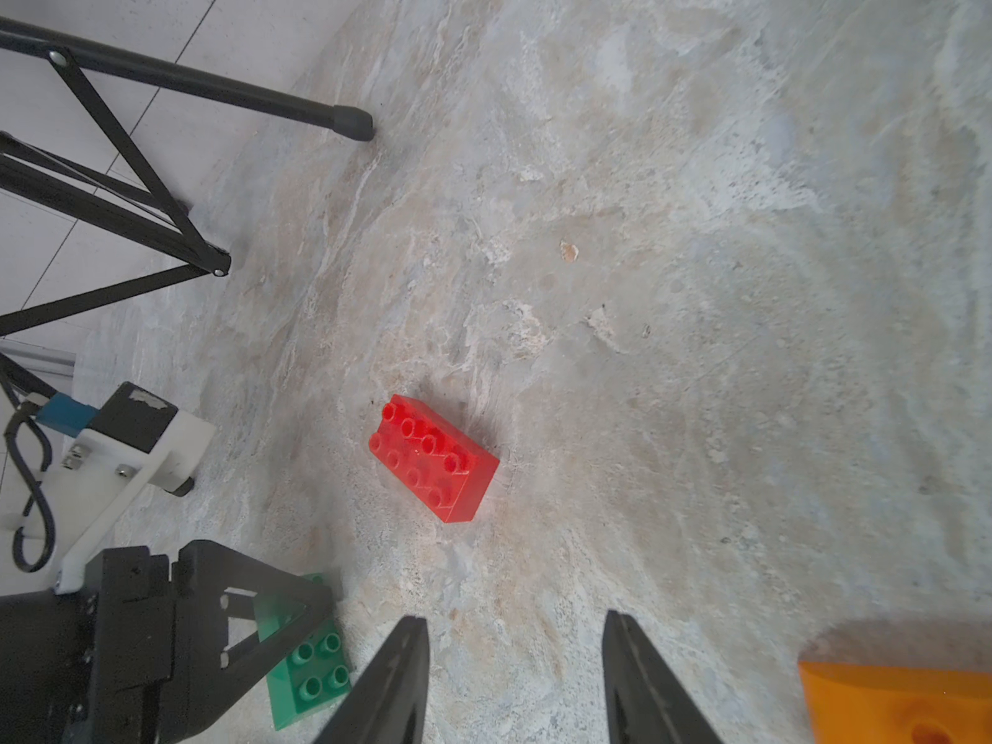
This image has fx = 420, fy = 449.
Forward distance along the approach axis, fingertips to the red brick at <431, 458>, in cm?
9.7 cm
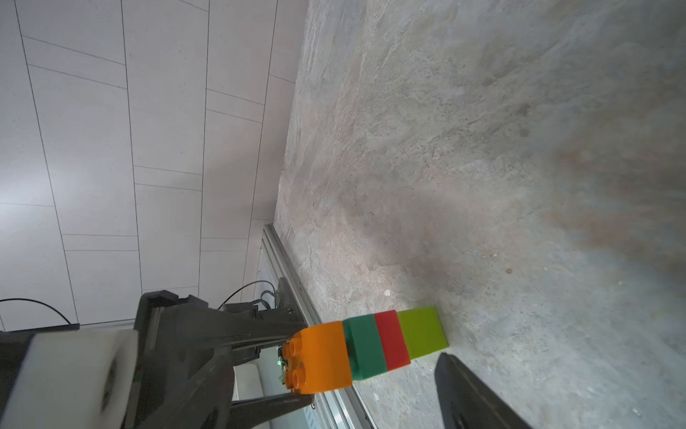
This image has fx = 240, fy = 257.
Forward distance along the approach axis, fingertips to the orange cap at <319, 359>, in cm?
3.1 cm
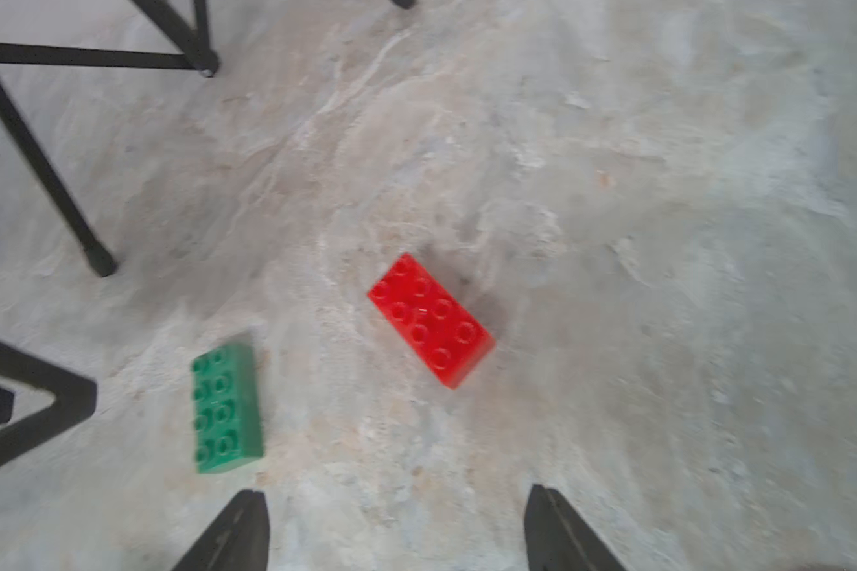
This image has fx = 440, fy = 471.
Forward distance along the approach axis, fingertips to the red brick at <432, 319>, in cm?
11.9 cm
